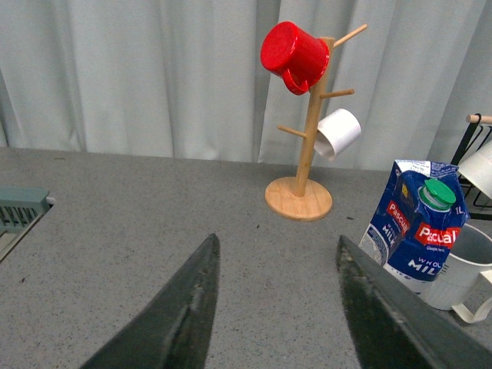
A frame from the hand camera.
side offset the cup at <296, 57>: right 0.06 meters
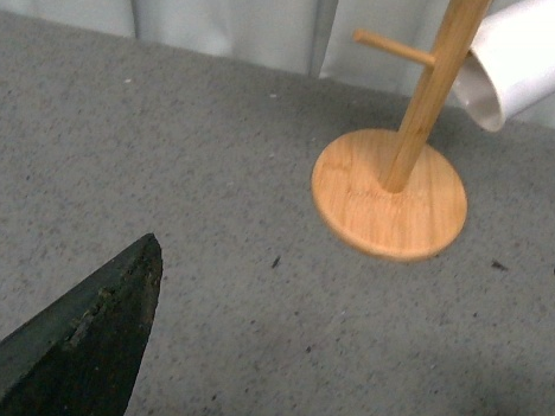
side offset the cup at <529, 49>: right 0.12 meters
